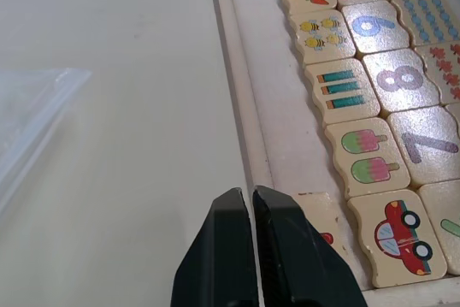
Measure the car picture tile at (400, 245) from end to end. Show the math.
Physical size ≈ 3.5 cm
Edges: (384, 193), (412, 282)
Size in pixels = √((412 − 384)² + (282 − 193)²) = 93 px
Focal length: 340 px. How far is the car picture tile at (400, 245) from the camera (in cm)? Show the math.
Depth = focal length × physical size / size in pixels = 340 × 3.5 / 93 = 12.8 cm
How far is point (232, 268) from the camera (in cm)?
6.5
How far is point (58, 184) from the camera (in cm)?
15.8
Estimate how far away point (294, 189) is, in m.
0.145
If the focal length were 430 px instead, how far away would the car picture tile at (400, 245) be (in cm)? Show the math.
Depth = focal length × physical size / size in pixels = 430 × 3.5 / 93 = 16.2 cm
